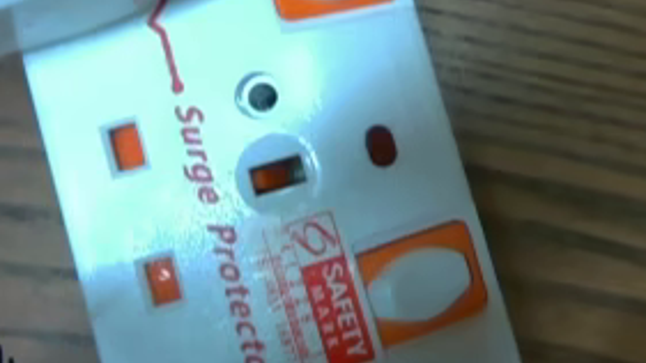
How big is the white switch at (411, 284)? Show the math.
True size ~ 1.6 cm
Edges: (371, 284), (470, 284)
Size in pixels = 470 - 371 = 99 px
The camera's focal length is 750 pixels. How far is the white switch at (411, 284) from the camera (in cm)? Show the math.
Depth = focal length * true size / size in pixels = 750 * 1.6 / 99 = 12.1 cm
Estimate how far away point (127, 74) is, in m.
0.121
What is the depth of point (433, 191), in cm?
12.3
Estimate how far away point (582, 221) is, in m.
0.146
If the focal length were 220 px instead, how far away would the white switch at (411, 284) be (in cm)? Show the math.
Depth = focal length * true size / size in pixels = 220 * 1.6 / 99 = 3.6 cm
